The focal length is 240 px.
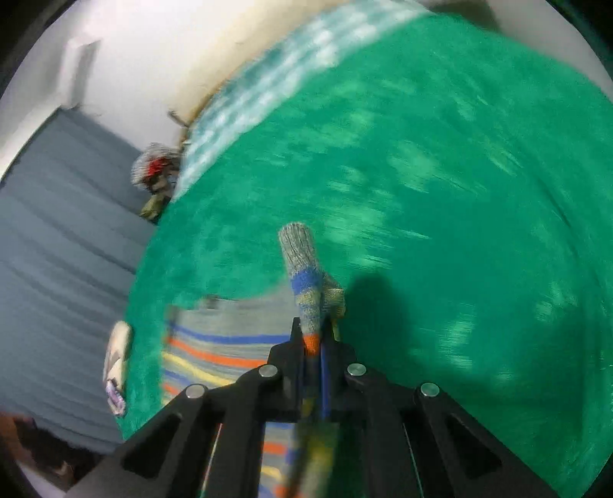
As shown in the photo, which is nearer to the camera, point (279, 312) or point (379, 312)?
point (379, 312)

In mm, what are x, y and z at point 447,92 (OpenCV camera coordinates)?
(159, -197, 183)

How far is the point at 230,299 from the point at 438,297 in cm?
23.6

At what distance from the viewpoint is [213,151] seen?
1065 mm

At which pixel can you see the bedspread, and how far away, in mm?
(441, 192), 153 mm

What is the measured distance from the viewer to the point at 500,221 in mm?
112

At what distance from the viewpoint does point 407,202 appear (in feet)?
0.56

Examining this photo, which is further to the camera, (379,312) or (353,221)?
(353,221)

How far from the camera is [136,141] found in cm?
168.5

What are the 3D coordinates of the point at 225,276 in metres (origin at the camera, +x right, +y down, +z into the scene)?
(-0.121, 0.019, 0.323)

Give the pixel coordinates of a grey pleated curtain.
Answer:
[58, 230]

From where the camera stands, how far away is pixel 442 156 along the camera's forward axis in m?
0.16

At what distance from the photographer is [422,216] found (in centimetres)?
15.9

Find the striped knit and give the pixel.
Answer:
(307, 284)

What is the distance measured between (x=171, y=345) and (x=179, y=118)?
5.864 feet

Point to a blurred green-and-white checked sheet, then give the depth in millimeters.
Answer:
(276, 81), 795 millimeters

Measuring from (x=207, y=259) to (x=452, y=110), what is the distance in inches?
17.05

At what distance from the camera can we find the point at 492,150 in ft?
0.42

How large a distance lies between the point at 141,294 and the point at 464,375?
3.478ft

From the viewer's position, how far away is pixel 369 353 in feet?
0.46
